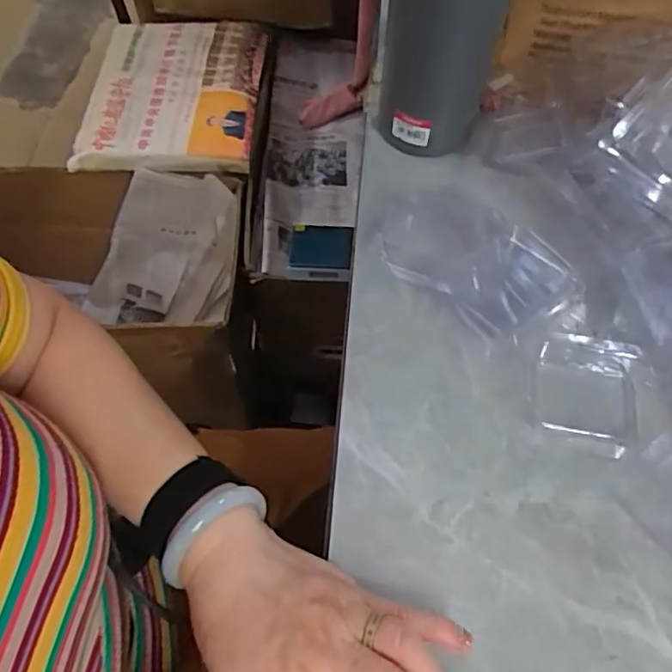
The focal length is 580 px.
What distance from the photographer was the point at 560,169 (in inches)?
17.18

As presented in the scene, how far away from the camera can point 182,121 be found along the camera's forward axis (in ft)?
3.007

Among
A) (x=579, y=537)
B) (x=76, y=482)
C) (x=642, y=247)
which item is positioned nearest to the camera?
(x=76, y=482)

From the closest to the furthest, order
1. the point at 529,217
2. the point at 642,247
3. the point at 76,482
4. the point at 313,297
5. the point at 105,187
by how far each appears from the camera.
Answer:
1. the point at 76,482
2. the point at 642,247
3. the point at 529,217
4. the point at 313,297
5. the point at 105,187

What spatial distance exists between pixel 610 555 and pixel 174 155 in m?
0.802

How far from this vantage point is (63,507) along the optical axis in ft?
0.909

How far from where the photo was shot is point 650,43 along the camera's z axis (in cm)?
46.6

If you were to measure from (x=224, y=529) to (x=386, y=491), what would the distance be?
0.333 ft

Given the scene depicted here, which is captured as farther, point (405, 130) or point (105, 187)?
point (105, 187)

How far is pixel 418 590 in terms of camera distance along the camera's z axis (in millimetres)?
333

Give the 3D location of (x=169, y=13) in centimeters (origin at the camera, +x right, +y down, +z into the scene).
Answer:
(-30.8, -59.7, 108.2)

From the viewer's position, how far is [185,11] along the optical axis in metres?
1.065

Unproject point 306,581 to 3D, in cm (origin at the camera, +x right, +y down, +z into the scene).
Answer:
(-1.6, 12.9, 30.7)

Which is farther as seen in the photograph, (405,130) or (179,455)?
(405,130)

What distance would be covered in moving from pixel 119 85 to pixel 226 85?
0.176m

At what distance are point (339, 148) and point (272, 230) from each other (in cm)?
21.6

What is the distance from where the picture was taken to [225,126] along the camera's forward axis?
3.017 ft

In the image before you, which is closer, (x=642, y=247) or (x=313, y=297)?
(x=642, y=247)

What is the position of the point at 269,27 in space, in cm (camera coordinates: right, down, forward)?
(-12.1, -55.8, 105.9)

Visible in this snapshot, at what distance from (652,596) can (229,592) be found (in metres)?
0.235

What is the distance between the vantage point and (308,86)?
1.101 metres

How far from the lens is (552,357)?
1.319ft

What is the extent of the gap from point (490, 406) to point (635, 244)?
6.17 inches
